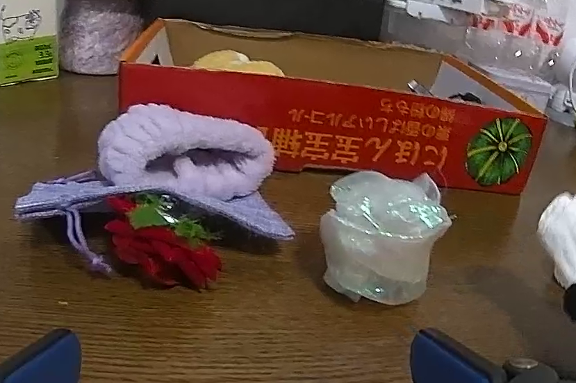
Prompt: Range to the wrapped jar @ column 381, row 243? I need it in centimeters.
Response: Roughly 22.3 centimeters.

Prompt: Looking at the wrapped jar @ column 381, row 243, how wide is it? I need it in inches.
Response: Just about 2.1 inches.

